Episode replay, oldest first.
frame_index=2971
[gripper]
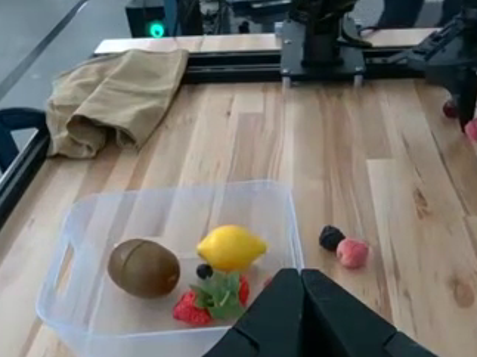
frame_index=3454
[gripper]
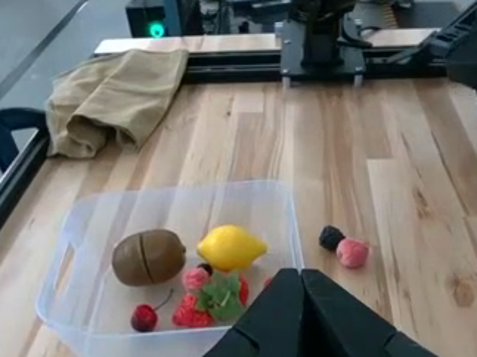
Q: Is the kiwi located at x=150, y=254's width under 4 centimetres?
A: No.
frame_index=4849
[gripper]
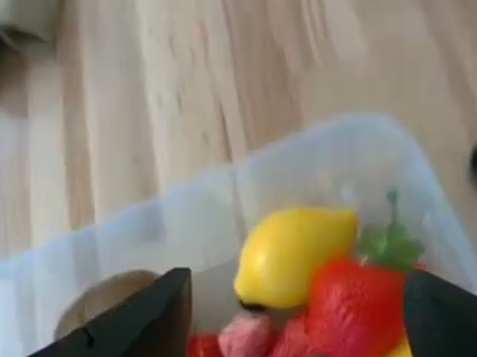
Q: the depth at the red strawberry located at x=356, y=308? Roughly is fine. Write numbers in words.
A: Eighteen centimetres.
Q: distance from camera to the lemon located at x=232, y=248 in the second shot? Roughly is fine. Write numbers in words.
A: Forty-three centimetres.
